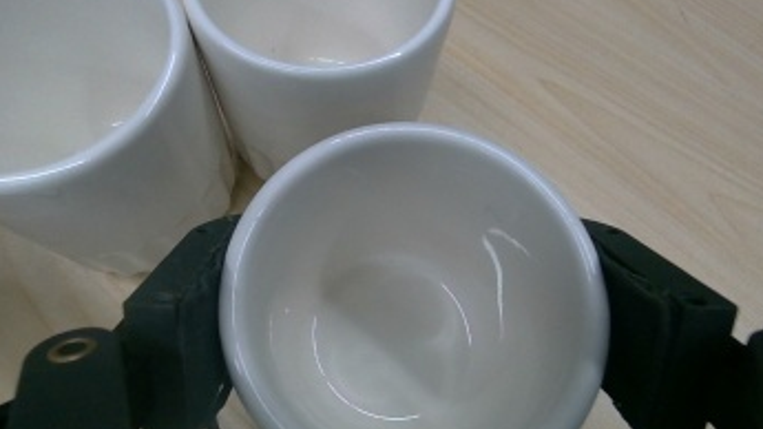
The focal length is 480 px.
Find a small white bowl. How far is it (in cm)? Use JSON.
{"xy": [410, 224], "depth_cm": 9.9}
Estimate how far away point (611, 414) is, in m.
0.140
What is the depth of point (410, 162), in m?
0.087
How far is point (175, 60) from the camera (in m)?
0.095
